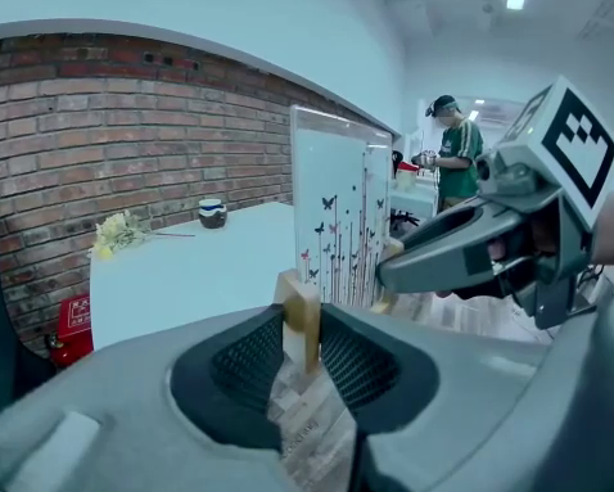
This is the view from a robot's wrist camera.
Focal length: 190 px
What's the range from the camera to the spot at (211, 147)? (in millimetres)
About 711 millimetres from the camera.
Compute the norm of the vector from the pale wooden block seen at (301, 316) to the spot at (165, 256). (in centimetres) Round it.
roughly 49 centimetres
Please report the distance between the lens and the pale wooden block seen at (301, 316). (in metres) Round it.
Its depth is about 0.11 metres.
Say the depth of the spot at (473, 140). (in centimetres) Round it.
Around 103 centimetres.
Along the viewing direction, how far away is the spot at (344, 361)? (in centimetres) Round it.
10 centimetres from the camera.
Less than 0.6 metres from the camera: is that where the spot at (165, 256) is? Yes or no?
yes
